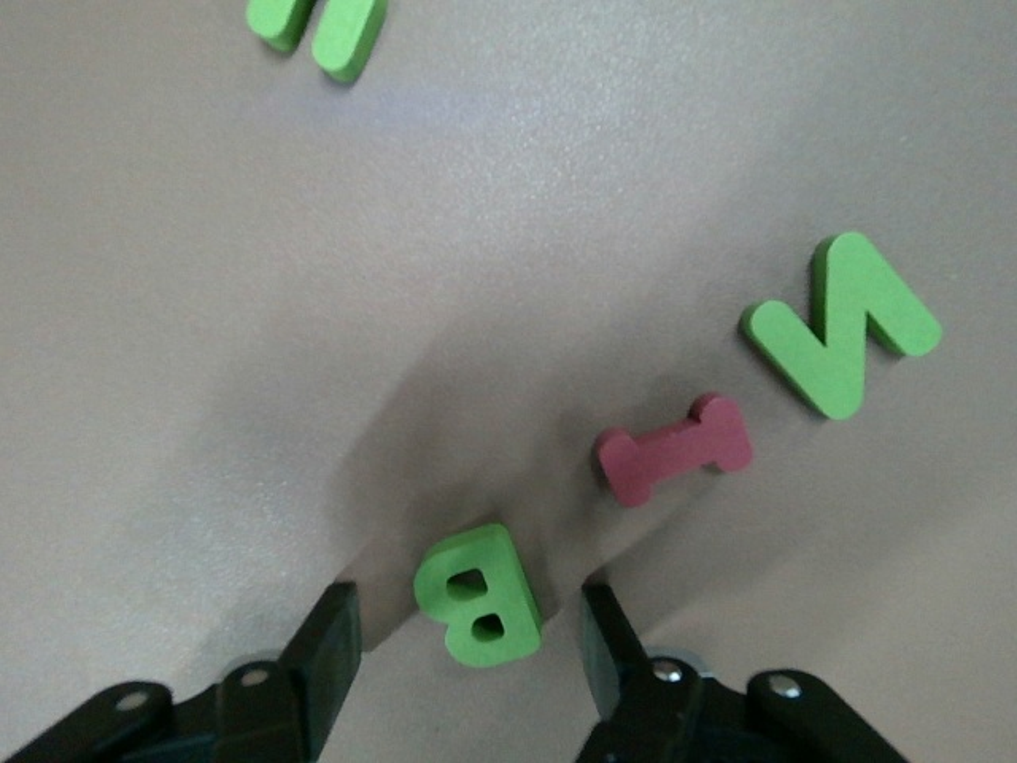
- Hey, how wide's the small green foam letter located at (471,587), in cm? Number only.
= 2.4
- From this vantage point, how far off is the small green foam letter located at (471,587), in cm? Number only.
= 14.8
